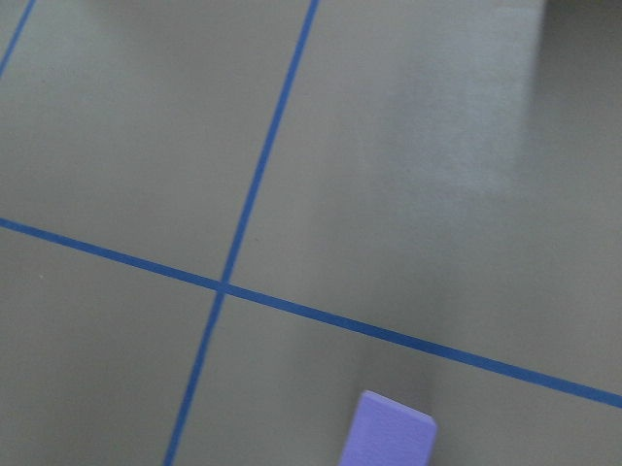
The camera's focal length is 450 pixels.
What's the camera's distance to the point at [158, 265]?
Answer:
47.9 centimeters.
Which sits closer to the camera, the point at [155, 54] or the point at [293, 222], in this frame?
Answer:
The point at [293, 222].
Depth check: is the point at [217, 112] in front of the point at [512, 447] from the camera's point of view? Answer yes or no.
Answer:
No.
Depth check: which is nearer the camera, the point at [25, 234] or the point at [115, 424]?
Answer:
The point at [115, 424].
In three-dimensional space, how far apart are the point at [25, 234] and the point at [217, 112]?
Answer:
26.7 centimeters.
